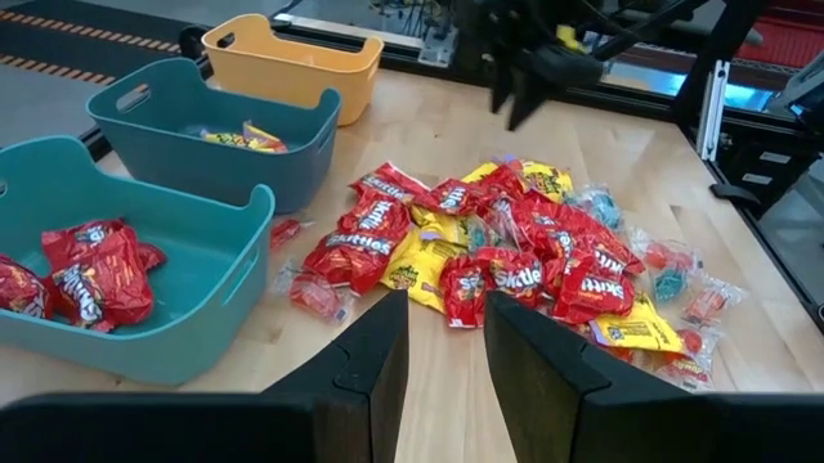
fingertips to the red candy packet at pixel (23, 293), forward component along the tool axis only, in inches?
roughly 5.1 inches
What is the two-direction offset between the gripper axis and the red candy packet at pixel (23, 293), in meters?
0.251 meters left and 0.065 meters down
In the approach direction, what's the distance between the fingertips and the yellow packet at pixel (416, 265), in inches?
roughly 9.1 inches
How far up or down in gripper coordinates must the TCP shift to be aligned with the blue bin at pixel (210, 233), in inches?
2.3 inches down
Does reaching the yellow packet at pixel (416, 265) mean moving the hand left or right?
left
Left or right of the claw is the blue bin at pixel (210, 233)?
left
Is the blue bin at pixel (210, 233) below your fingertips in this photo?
no
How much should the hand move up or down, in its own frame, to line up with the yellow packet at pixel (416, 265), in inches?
3.6 inches down
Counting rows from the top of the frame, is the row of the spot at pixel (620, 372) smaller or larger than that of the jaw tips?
larger
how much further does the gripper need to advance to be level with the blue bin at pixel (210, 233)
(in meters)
roughly 0.224 meters
